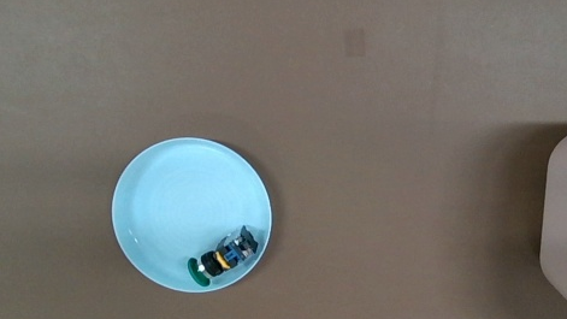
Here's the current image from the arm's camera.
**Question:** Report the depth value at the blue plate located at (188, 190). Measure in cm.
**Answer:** 55.3

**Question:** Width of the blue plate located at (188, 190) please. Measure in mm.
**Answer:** 186

